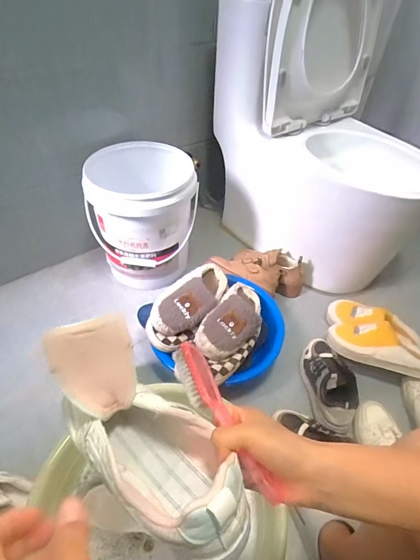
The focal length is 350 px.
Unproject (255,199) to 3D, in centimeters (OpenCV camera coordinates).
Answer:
(14.8, -26.2, 112.7)

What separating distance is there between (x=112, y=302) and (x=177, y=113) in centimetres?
63.7

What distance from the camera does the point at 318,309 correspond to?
3.498 feet

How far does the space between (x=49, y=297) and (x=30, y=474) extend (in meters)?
0.488

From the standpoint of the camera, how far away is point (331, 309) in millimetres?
983

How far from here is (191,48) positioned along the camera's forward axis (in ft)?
3.170

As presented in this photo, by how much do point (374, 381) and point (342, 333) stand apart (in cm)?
14.7

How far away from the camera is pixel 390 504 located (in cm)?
27.8

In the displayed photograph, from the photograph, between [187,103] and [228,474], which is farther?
[187,103]

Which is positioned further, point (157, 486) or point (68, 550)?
point (157, 486)

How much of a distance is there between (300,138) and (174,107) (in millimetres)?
422

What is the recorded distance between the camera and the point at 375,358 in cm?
84.1

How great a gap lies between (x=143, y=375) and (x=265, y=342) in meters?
0.322

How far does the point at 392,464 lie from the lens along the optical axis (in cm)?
28.9

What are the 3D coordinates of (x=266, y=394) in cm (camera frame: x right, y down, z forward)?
(14.1, 28.5, 86.8)

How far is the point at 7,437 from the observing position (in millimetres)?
808

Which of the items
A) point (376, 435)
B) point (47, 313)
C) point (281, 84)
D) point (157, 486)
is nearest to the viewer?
point (157, 486)

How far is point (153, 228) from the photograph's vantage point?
910 mm

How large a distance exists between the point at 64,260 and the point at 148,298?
32.0 centimetres

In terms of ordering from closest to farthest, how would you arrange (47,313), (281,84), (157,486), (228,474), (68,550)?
(68,550) → (228,474) → (157,486) → (281,84) → (47,313)

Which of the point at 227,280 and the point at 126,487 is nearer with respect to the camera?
the point at 126,487

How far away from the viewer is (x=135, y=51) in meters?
1.033

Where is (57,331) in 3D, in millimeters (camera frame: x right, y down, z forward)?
(-147, 50, 337)
